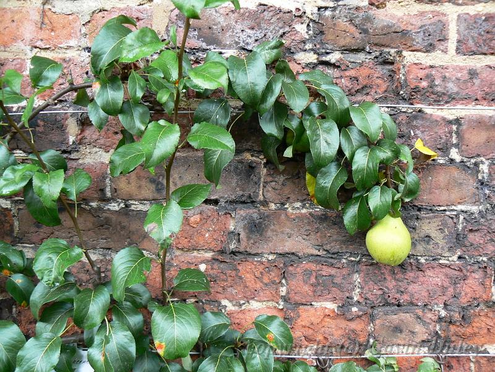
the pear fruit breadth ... 65 millimeters.
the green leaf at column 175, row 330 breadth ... 67 millimeters.
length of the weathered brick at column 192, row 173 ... 233 millimeters.
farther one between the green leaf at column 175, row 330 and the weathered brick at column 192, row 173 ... The weathered brick.
